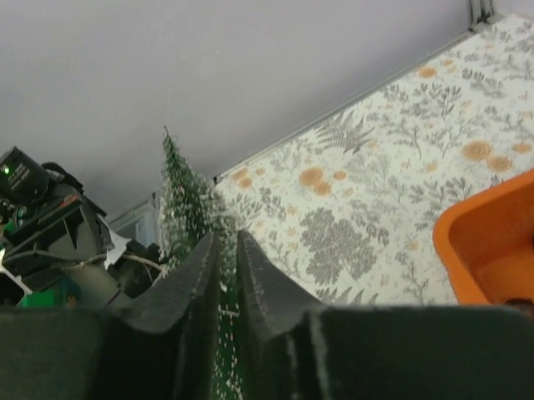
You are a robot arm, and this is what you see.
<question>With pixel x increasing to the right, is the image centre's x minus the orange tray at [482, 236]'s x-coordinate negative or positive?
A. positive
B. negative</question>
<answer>B</answer>
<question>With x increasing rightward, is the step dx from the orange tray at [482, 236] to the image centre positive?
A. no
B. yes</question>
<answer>A</answer>
